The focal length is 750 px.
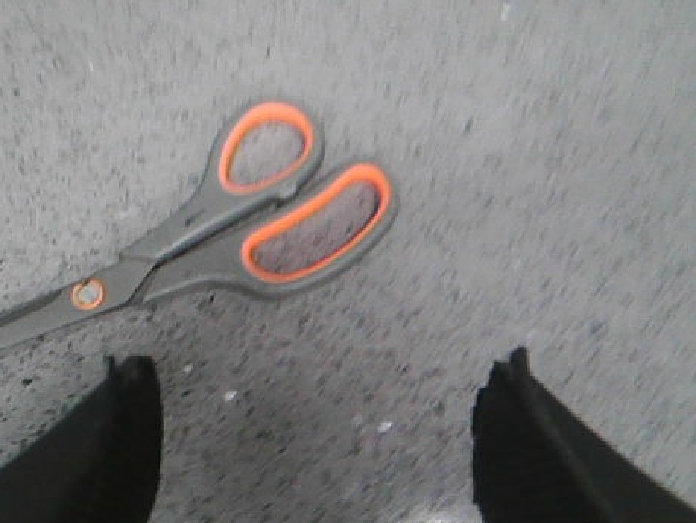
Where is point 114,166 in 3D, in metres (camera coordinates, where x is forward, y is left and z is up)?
(0.287, 0.091, 0.037)

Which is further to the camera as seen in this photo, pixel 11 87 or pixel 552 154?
pixel 552 154

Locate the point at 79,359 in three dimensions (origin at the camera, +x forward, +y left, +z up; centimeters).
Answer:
(26.4, 9.4, -3.4)

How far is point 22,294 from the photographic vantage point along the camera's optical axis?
0.268 meters

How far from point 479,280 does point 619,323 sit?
0.055 meters

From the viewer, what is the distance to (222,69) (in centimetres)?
30.7

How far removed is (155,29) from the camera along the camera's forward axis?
1.012 feet

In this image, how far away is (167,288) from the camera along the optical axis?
266 mm

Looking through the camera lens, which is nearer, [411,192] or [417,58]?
[411,192]

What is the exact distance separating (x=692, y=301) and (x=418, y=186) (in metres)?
0.115

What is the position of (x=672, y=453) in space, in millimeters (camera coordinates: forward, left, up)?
(282, -116, -68)

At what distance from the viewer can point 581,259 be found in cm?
30.1

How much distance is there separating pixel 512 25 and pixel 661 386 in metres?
0.164

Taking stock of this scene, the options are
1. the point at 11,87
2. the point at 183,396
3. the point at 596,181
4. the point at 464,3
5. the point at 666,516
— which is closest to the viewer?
the point at 666,516

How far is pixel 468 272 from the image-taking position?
293 mm

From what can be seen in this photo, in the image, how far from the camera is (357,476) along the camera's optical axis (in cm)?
26.4

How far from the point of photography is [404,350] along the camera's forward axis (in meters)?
0.280

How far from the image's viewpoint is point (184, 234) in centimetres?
27.1

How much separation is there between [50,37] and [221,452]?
7.09 inches

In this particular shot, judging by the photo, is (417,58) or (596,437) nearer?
(596,437)

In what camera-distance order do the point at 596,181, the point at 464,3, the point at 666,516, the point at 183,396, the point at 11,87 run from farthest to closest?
the point at 464,3 > the point at 596,181 > the point at 11,87 > the point at 183,396 > the point at 666,516

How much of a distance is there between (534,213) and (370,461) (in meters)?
0.117

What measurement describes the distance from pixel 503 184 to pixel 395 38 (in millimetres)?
80
